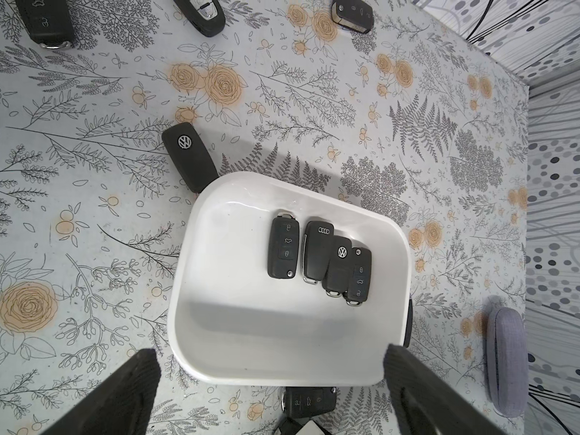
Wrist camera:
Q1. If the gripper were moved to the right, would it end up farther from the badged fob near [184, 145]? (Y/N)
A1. Y

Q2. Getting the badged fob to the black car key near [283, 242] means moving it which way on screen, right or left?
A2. right

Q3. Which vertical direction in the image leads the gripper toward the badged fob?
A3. up

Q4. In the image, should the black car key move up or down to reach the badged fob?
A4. up

